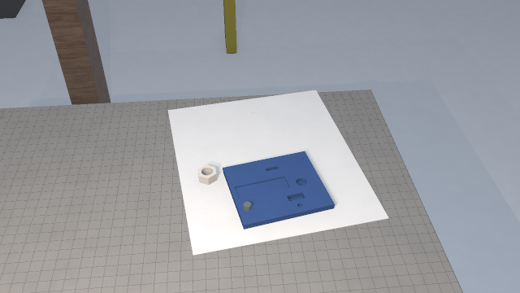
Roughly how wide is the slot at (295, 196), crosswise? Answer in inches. 0.5 inches
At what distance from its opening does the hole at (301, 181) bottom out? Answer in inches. 0.3 inches
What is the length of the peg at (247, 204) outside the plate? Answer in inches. 0.4 inches
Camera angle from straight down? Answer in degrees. 50 deg
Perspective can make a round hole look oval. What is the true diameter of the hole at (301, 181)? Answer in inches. 0.8 inches
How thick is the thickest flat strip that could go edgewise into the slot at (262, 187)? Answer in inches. 1.2 inches
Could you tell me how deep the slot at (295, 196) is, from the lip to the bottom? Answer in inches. 0.4 inches
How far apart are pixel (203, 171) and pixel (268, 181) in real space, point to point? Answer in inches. 4.8 inches
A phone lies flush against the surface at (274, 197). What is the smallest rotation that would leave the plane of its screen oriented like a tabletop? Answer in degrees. 0 deg
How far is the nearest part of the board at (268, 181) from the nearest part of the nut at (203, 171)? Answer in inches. 0.5 inches
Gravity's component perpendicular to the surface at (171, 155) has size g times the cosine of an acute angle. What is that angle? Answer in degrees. 1 deg
